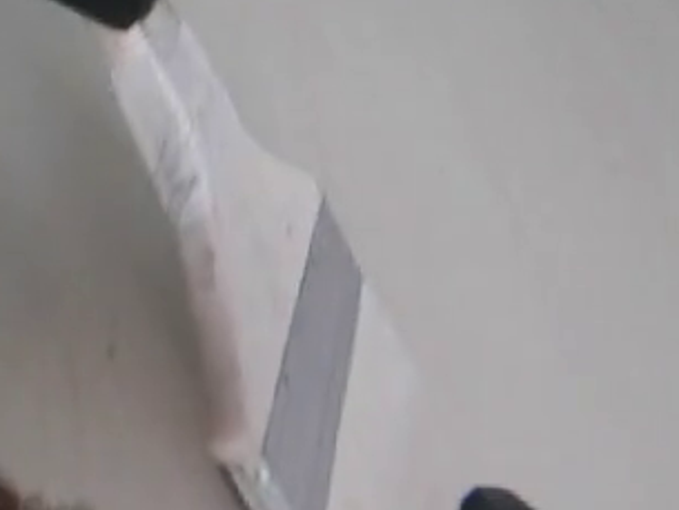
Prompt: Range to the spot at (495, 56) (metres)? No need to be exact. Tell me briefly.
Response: The range from the camera to the spot at (495, 56) is 0.51 m.

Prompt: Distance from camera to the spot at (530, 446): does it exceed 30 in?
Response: no

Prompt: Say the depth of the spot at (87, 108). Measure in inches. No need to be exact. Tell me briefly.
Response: The spot at (87, 108) lies at roughly 14 in from the camera.

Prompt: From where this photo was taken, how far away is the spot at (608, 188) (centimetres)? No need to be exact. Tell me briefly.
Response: The spot at (608, 188) lies at roughly 47 cm from the camera.

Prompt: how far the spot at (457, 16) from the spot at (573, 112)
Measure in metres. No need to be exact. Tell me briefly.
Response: The distance separating the spot at (457, 16) and the spot at (573, 112) is roughly 0.07 m.

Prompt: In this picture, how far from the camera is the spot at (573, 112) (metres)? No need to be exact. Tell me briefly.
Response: Along the camera's viewing axis, the spot at (573, 112) is 0.50 m out.

